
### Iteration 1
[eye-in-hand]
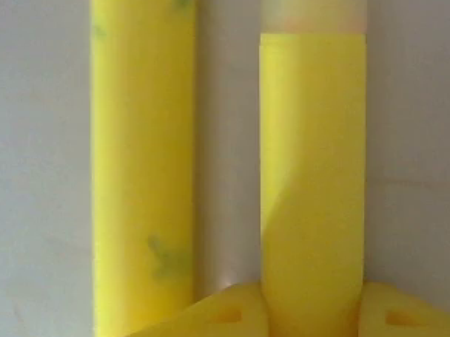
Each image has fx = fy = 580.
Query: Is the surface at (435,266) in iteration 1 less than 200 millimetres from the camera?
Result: Yes

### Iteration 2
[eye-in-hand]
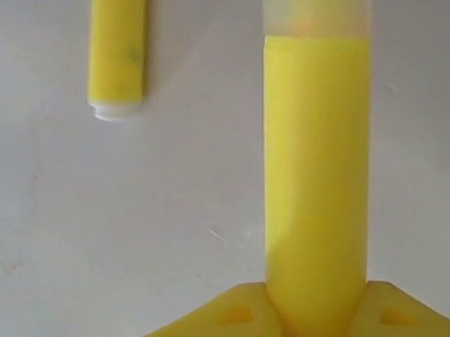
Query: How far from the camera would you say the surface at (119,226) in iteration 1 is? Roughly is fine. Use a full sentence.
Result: Relative to the camera, the surface at (119,226) in iteration 1 sits at a depth of 91 millimetres.
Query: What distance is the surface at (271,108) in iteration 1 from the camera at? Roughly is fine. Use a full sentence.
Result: Along the camera's viewing axis, the surface at (271,108) in iteration 1 is 82 millimetres out.
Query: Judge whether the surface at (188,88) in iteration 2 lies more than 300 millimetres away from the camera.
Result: No
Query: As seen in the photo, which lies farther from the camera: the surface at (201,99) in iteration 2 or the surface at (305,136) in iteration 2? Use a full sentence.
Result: Ranking the surface at (201,99) in iteration 2 and the surface at (305,136) in iteration 2 by depth, the farther comes out as the surface at (201,99) in iteration 2.
